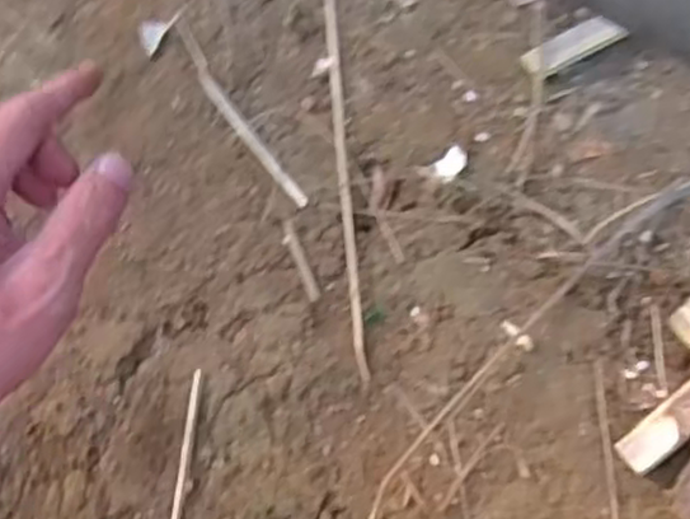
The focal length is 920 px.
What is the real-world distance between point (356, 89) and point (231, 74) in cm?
12.3

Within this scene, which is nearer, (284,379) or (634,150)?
(284,379)

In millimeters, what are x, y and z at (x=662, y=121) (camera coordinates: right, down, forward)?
(298, -130, 866)

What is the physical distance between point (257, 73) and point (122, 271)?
23.9cm

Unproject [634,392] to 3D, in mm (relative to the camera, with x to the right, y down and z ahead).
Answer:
(234, 106, 761)

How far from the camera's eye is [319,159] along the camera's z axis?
33.59 inches

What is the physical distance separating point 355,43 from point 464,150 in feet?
0.528

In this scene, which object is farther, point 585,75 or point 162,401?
point 585,75

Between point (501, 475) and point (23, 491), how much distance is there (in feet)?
1.227

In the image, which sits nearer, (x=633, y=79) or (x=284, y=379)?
(x=284, y=379)

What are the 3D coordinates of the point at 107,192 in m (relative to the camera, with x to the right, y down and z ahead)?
(-0.092, -0.026, 0.353)

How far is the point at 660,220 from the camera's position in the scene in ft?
2.694

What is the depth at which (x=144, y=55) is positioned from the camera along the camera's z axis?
88.8 cm

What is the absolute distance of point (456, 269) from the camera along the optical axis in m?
0.799

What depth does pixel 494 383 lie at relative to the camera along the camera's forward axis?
76.3 centimetres

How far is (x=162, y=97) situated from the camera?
87.1 cm

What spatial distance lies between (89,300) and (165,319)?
68mm

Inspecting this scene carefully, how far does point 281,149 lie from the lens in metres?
0.858

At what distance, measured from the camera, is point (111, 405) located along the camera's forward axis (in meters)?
0.756

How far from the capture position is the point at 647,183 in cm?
84.6

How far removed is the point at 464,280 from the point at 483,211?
2.75 inches
